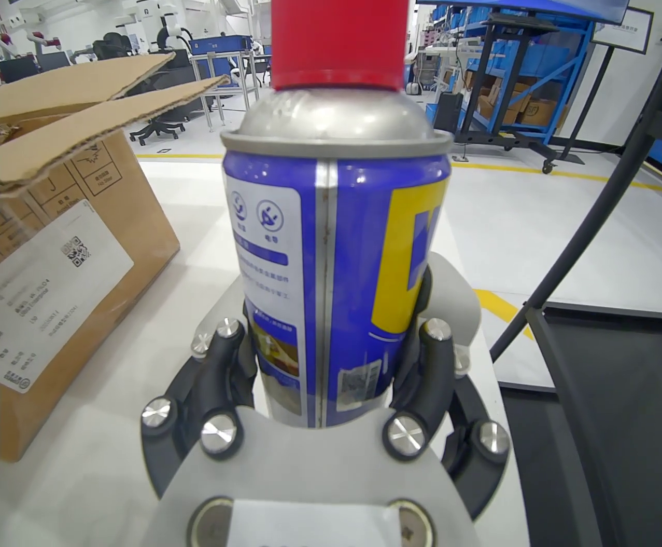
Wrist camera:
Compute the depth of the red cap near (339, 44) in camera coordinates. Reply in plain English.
The range from the camera to the red cap near (339, 44) is 5.3 cm.
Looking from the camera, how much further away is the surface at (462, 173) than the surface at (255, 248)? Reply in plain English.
Along the viewing axis, the surface at (462, 173) lies beyond the surface at (255, 248) by 184.2 cm.
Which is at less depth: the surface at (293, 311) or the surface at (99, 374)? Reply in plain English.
Between the surface at (99, 374) and the surface at (293, 311), the nearer to the camera turns out to be the surface at (293, 311).
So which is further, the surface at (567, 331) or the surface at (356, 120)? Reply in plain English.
Out of the surface at (567, 331) and the surface at (356, 120), the one further from the camera is the surface at (567, 331).
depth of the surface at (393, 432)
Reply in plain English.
Seen from the camera, the surface at (393, 432) lies at a depth of 5.5 cm.
